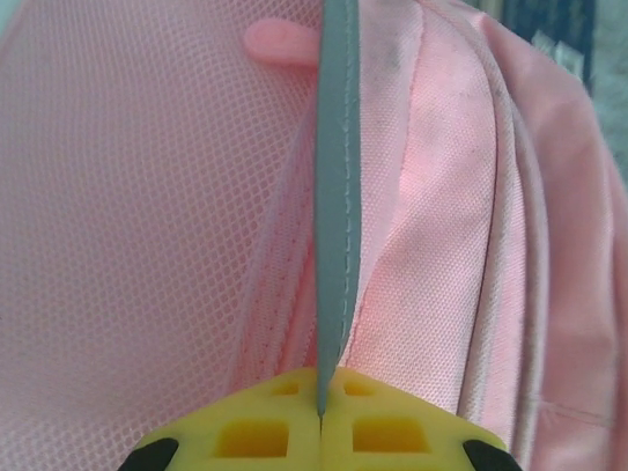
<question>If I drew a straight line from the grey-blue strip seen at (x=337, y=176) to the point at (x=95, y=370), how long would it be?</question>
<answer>5.8cm.</answer>
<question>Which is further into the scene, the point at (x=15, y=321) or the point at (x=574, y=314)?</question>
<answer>The point at (x=574, y=314).</answer>
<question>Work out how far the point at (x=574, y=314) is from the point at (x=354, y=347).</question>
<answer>9.0cm.</answer>
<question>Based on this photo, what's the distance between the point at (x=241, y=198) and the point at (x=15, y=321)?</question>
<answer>4.9cm.</answer>
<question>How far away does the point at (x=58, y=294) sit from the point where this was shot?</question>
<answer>8.8cm.</answer>
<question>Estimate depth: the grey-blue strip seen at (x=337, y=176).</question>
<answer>8.5cm.</answer>
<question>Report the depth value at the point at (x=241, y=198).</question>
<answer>9.3cm.</answer>
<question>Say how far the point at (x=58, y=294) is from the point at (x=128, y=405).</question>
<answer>2.6cm.</answer>
